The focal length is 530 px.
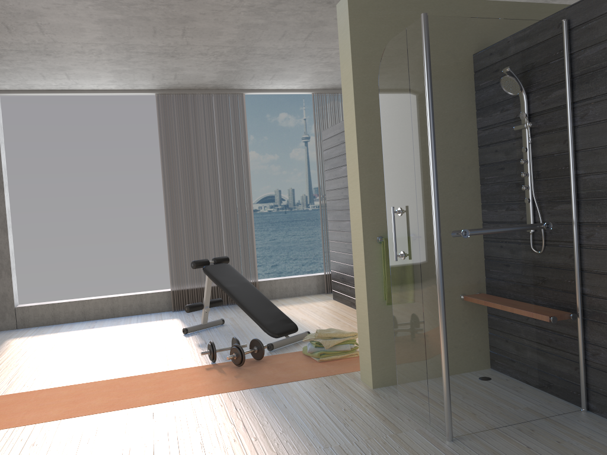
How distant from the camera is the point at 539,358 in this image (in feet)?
8.90

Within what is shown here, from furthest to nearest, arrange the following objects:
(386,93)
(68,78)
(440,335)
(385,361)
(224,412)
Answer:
(68,78), (385,361), (224,412), (386,93), (440,335)

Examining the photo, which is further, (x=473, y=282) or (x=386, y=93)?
(x=386, y=93)

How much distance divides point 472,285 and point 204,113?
494cm

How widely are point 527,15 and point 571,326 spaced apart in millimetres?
2198

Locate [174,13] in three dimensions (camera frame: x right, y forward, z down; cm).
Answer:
(-100, 407, -166)

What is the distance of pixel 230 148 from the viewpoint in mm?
6773

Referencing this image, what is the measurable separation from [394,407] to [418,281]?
0.83 meters

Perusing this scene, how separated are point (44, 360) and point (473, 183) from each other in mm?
4007

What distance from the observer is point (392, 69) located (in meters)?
2.83

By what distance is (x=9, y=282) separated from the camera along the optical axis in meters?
6.15

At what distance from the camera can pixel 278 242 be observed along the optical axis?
37.3 meters

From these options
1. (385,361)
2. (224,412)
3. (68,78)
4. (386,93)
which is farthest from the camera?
(68,78)

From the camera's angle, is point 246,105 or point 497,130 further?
point 246,105

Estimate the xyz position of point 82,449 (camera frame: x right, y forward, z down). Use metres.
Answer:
(-1.17, 2.77, 1.17)

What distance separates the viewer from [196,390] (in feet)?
11.8

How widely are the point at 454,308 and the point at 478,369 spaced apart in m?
0.34

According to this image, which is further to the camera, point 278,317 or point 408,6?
point 278,317

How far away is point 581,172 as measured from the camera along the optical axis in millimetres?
2737

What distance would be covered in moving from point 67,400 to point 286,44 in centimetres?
357

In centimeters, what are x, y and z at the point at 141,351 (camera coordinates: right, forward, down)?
(-146, 474, 112)

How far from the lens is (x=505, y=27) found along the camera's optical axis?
8.61 ft

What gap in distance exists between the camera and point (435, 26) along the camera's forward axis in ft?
8.25
